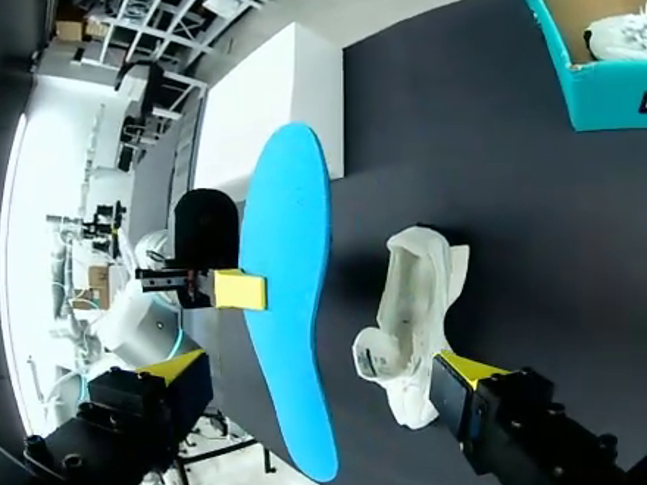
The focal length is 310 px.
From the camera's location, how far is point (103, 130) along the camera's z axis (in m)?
3.35

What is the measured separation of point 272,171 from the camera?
0.650ft

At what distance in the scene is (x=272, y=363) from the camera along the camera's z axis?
0.20 metres

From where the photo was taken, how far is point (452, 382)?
0.293 feet

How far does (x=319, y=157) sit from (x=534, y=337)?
0.36m

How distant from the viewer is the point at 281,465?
193.4 centimetres

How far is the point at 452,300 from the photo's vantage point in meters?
0.40

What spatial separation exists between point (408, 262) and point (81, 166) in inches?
186.09

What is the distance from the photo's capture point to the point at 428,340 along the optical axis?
338 millimetres

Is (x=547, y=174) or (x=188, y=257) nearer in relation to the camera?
(x=188, y=257)

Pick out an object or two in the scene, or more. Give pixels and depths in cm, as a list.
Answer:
- insole [284,293]: 18.1 cm

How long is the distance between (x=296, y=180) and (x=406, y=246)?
20.4 cm

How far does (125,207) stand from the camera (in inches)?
125.09

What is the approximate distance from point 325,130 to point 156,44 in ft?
15.19

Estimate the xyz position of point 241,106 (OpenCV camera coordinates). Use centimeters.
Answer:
(-17.2, -28.8, 59.3)

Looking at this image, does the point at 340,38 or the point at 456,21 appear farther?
the point at 340,38

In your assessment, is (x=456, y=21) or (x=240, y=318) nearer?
(x=456, y=21)

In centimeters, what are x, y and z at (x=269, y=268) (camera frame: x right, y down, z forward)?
(-3.4, 1.6, 19.3)
